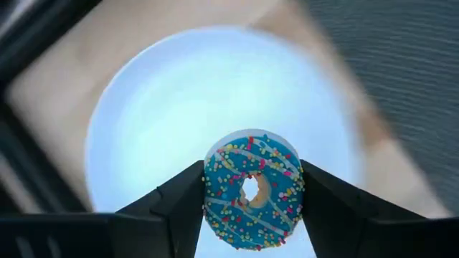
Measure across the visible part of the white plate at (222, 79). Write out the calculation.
Physical size ≈ 17.8 cm
Edge pixels: (89, 127), (339, 99)
Size in the image = sqrt((339 - 89)^2 + (127 - 99)^2) = 252 px
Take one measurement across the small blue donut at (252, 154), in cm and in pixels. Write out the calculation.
Physical size ≈ 3.8 cm
Edge pixels: (205, 190), (303, 190)
Size in the image = 303 - 205 = 98 px
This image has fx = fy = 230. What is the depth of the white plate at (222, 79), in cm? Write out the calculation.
Depth = focal length * physical size / size in the image = 230 * 17.8 / 252 = 16.2 cm
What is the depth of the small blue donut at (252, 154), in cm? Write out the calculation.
Depth = focal length * physical size / size in the image = 230 * 3.8 / 98 = 8.9 cm
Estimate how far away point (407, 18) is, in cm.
16.1
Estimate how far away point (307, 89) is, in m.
0.156
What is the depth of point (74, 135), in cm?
19.4
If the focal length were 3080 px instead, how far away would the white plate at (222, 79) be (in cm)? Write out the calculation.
Depth = focal length * physical size / size in the image = 3080 * 17.8 / 252 = 217.6 cm
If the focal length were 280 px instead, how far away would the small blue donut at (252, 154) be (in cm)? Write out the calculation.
Depth = focal length * physical size / size in the image = 280 * 3.8 / 98 = 10.9 cm
